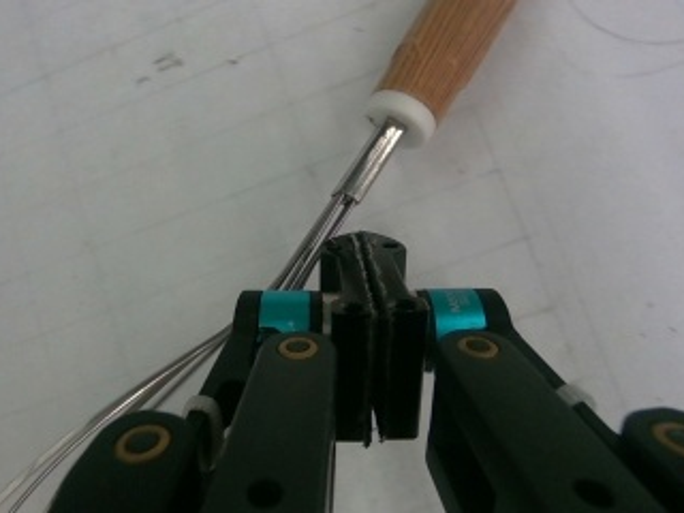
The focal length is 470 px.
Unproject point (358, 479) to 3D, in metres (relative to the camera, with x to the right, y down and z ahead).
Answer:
(0.004, 0.058, 0.121)

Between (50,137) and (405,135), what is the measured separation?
0.107 metres

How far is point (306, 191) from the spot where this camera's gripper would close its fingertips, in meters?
0.031

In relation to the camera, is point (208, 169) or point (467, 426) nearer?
point (467, 426)

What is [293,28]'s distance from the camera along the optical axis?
133 millimetres

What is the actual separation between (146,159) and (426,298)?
0.097m

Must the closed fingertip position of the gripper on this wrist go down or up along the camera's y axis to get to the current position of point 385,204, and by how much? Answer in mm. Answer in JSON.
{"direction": "up", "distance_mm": 20}

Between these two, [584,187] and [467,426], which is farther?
[584,187]

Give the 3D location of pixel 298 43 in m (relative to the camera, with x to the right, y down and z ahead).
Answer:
(-0.013, -0.061, 0.133)

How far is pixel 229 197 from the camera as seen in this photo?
130mm

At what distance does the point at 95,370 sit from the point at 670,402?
0.150m

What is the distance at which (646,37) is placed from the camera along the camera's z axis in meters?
0.125

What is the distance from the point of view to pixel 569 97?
0.125 meters

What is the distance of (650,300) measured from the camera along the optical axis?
120 mm

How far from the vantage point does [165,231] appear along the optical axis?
0.429 feet

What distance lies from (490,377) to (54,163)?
13.7 centimetres

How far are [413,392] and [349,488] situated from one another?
0.059m

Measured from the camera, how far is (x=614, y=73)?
125 millimetres

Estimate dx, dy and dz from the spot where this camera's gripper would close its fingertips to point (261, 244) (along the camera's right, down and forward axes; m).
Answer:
(-0.024, -0.010, 0.015)

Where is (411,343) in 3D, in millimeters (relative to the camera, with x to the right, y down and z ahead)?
(11, 14, 74)

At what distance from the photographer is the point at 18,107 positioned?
0.138 m

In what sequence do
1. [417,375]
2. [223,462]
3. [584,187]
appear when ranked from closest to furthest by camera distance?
[223,462] < [417,375] < [584,187]

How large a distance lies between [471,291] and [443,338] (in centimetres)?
1.2

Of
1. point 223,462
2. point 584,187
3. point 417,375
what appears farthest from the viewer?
point 584,187

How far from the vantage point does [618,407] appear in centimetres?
11.8

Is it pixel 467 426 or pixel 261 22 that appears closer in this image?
pixel 467 426

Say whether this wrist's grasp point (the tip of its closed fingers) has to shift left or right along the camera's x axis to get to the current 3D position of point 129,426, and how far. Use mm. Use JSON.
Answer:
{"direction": "left", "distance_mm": 28}
